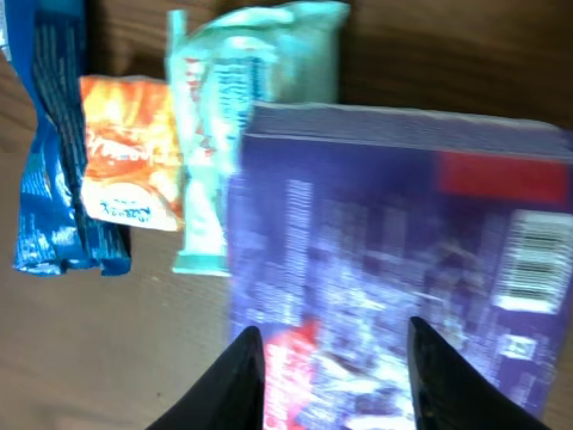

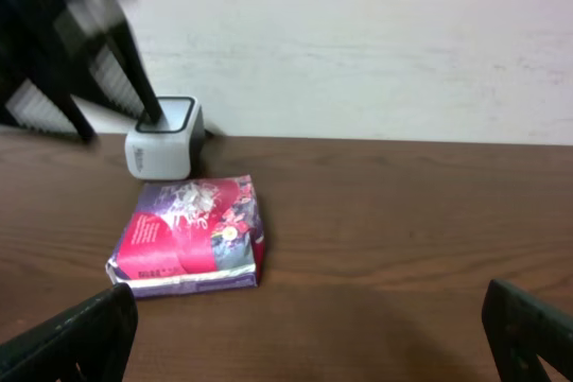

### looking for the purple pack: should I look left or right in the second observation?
Left.

